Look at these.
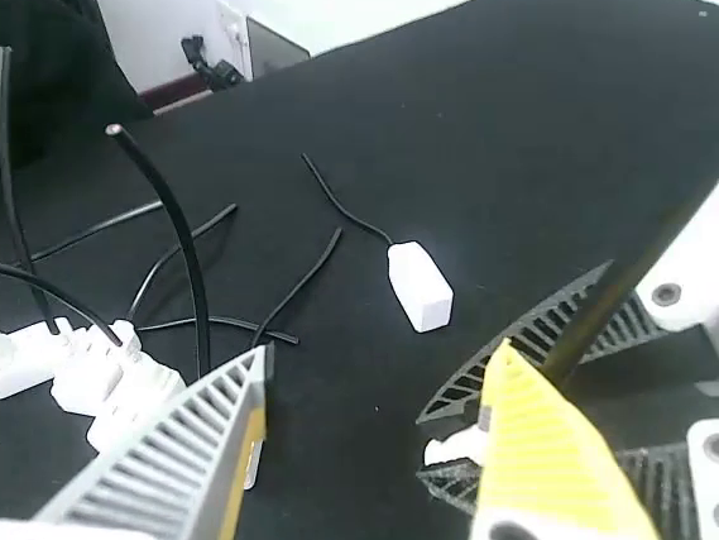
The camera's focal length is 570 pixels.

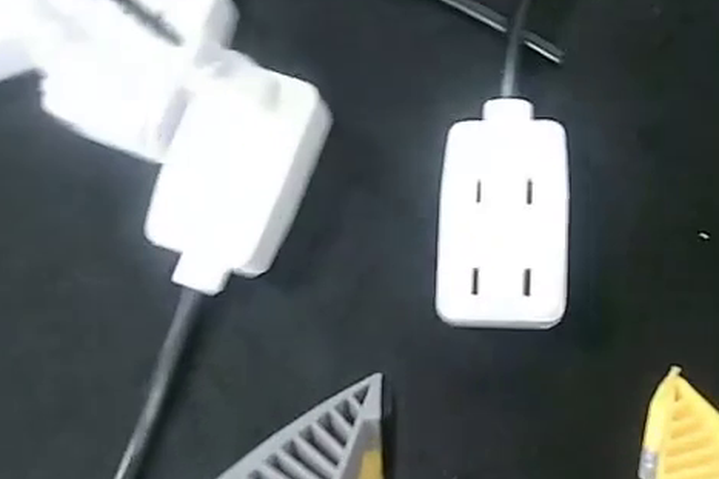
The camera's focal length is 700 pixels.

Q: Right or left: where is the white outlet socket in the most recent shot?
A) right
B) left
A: A) right
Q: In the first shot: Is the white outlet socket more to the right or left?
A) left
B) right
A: A) left
